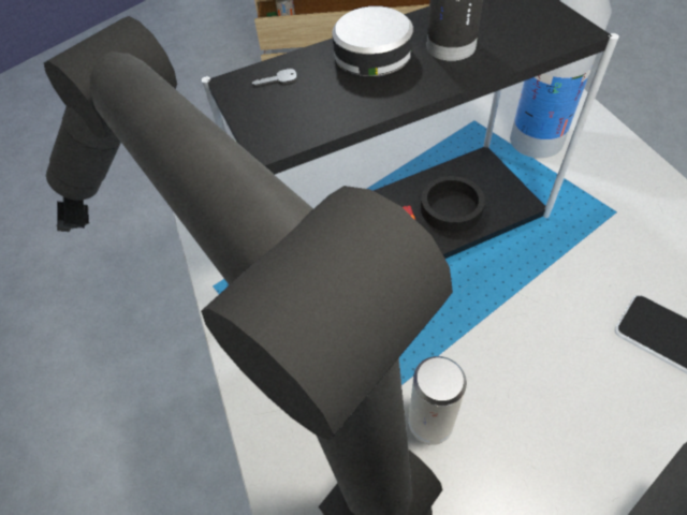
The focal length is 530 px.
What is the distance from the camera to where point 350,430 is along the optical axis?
0.956 ft

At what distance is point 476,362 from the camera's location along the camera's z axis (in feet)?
2.23

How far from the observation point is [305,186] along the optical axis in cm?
88.3

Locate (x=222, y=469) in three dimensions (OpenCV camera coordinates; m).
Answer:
(-0.322, 0.565, 1.396)

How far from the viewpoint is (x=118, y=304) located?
172.9cm

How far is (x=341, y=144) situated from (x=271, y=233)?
0.920ft

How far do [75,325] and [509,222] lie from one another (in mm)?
1461

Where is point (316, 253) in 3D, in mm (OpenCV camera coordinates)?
(-12, -2, 224)

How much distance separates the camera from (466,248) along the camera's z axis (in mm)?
778

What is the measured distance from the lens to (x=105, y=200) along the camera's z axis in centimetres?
201.8

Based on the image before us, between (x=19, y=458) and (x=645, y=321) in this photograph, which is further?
(x=19, y=458)

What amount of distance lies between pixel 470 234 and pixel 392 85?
0.999 ft

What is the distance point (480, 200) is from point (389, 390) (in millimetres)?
560

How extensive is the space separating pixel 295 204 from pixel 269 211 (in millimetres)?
16

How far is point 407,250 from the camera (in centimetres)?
23.0

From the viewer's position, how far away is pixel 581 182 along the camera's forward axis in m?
0.85

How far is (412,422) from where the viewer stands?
598mm

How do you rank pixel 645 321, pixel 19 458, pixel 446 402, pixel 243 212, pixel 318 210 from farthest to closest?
1. pixel 19 458
2. pixel 645 321
3. pixel 446 402
4. pixel 243 212
5. pixel 318 210

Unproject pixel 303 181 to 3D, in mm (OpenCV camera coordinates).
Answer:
(-68, -128, 889)

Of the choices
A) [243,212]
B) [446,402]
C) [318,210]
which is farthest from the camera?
[446,402]

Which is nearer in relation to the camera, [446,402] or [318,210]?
[318,210]

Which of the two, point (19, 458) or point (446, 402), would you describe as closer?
point (446, 402)

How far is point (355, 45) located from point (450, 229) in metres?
0.33
